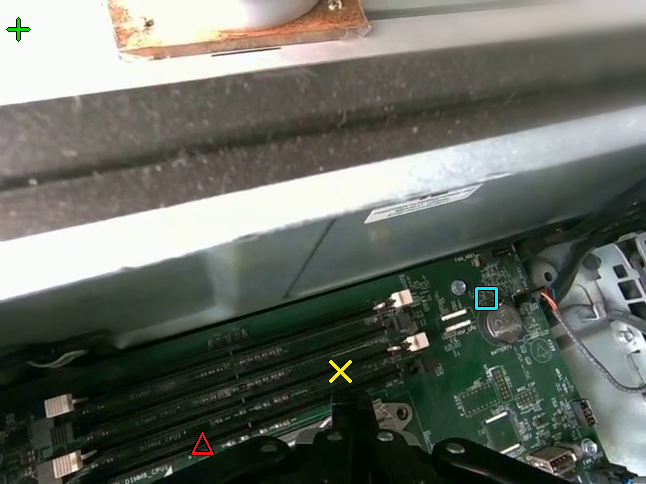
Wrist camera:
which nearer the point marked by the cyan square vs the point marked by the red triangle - the point marked by the red triangle
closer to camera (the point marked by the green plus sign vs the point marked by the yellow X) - the point marked by the yellow X
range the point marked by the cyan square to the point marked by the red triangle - 15.5 centimeters
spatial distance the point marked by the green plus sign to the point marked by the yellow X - 25.9 centimeters
